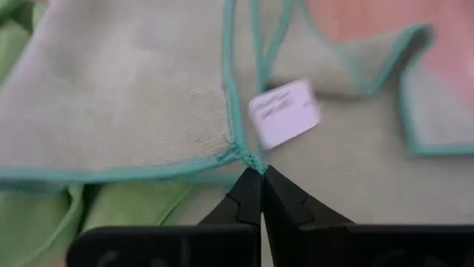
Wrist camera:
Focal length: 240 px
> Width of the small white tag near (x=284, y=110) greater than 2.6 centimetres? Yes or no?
yes
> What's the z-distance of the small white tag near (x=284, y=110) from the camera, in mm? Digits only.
171
